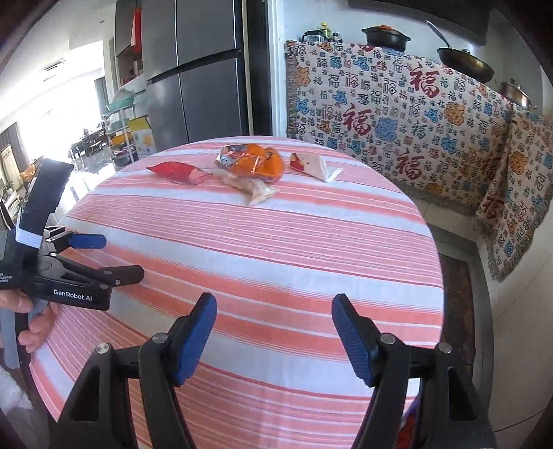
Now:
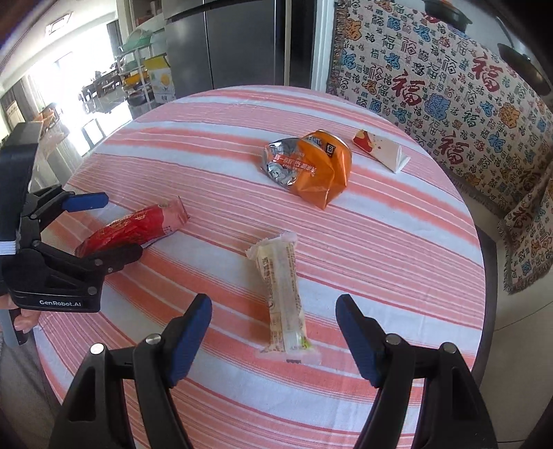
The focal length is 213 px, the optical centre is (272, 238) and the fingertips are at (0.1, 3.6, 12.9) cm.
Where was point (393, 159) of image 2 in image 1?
[320, 169]
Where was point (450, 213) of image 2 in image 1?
[384, 201]
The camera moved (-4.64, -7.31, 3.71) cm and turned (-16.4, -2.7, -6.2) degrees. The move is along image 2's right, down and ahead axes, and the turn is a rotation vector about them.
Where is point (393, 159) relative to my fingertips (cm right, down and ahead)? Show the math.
In image 1: (320, 169)
Lens distortion: too large to triangulate
Estimated depth ≈ 20.1 cm
Right of the camera ≈ 13.7 cm
Down from the camera ≈ -8.9 cm
From the fingertips = (right, down, depth) - fingertips = (13.7, -8.9, 20.1) - (0.1, 3.6, 12.9) = (13.6, -12.5, 7.2) cm
Between the fingers? no
